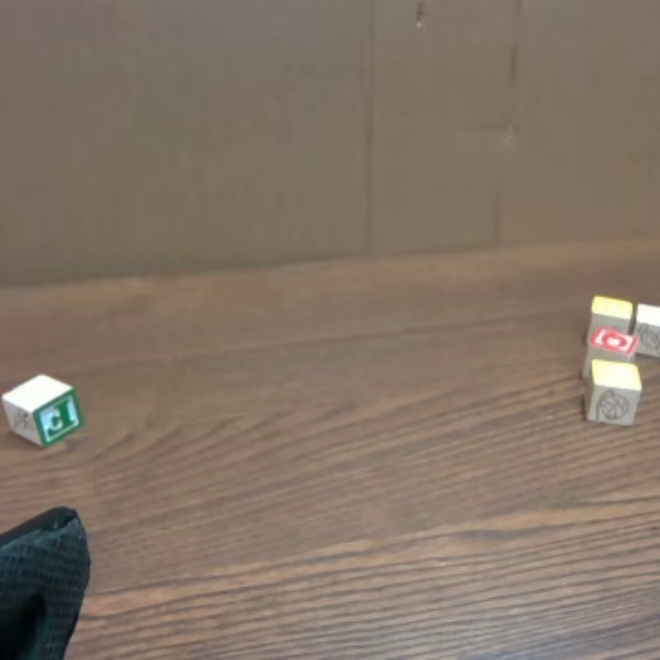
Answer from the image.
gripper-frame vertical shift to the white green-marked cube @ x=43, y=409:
down 126 millimeters
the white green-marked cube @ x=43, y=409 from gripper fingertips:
331 millimeters
